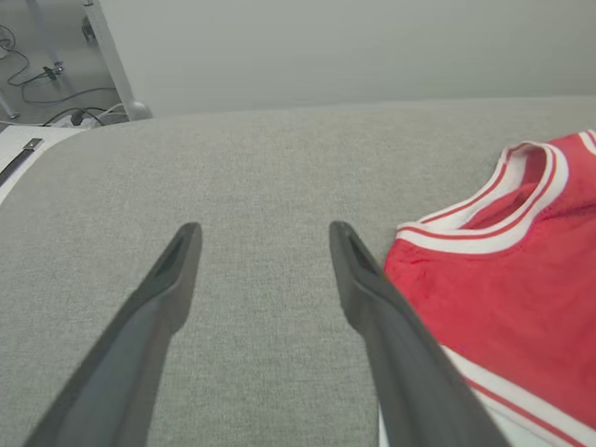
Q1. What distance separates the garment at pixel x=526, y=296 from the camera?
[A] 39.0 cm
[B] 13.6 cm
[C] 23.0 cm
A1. C

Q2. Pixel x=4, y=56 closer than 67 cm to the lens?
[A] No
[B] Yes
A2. A

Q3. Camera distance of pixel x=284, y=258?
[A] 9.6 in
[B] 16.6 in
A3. A

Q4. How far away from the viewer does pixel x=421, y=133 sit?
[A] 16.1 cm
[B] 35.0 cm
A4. B

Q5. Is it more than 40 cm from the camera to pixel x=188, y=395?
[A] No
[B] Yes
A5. A

